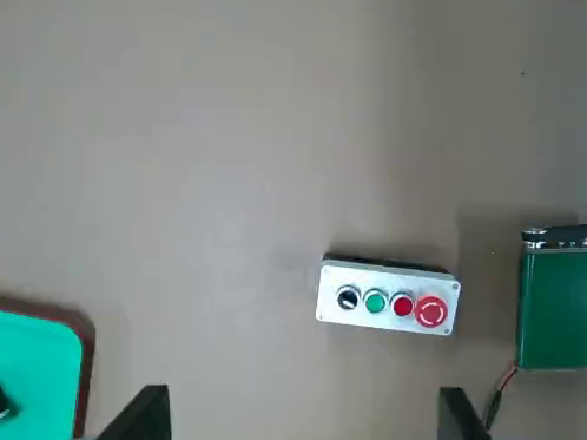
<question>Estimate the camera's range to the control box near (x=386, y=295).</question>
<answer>The camera is 55.4 cm from the control box near (x=386, y=295).</answer>
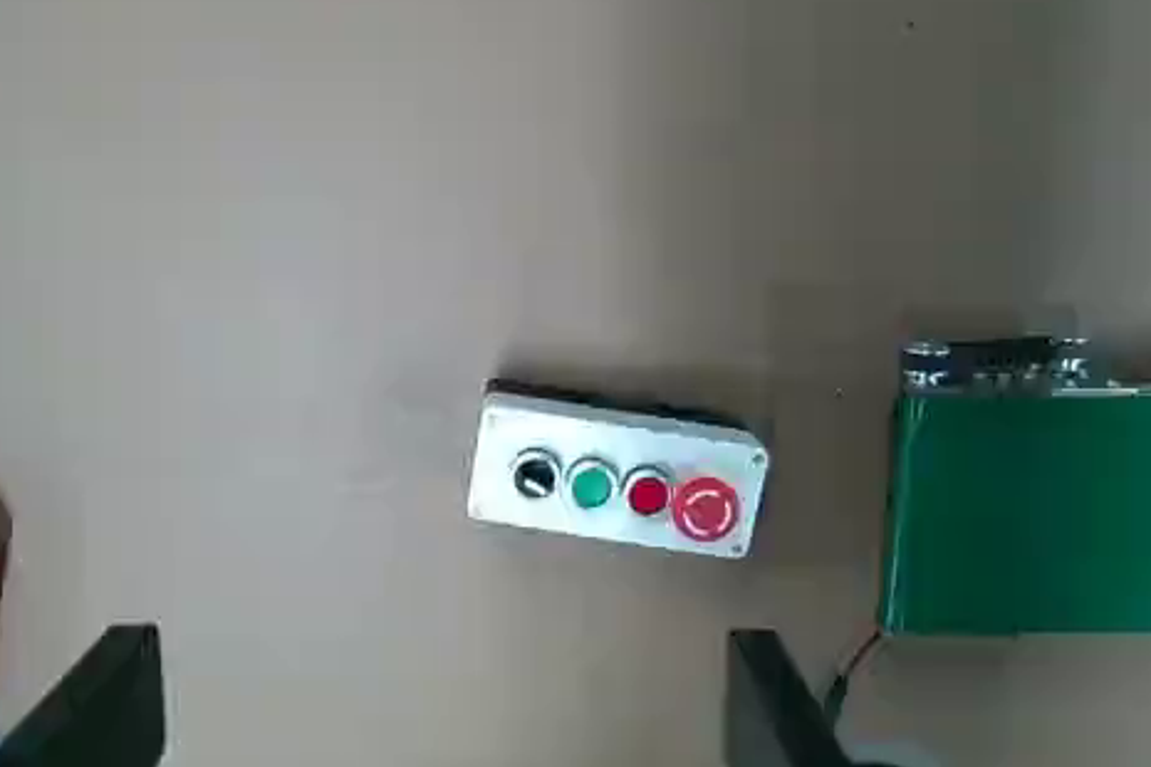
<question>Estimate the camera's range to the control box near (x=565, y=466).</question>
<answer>The camera is 56.4 cm from the control box near (x=565, y=466).</answer>
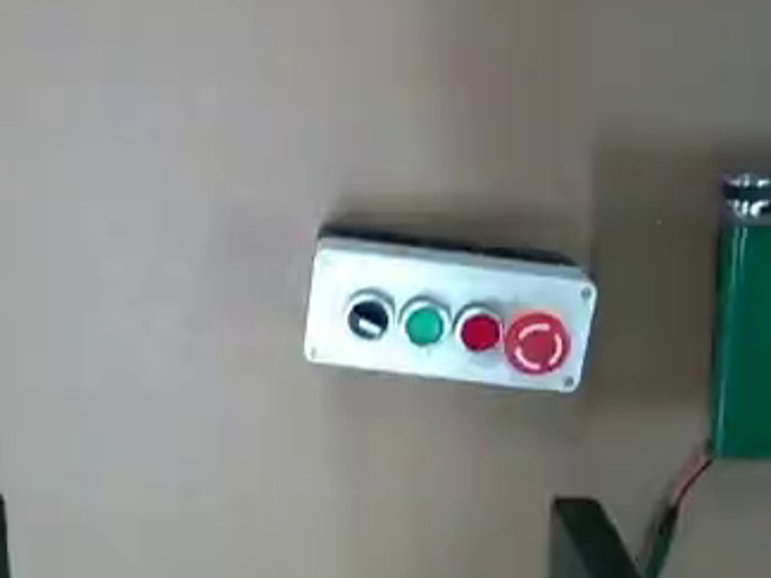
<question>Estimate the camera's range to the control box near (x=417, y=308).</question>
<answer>The camera is 54.7 cm from the control box near (x=417, y=308).</answer>
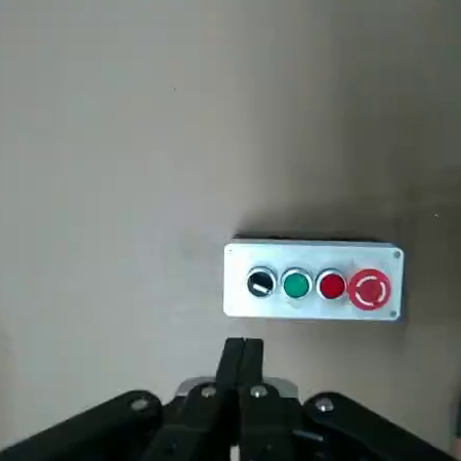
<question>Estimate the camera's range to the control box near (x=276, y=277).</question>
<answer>The camera is 37.7 cm from the control box near (x=276, y=277).</answer>
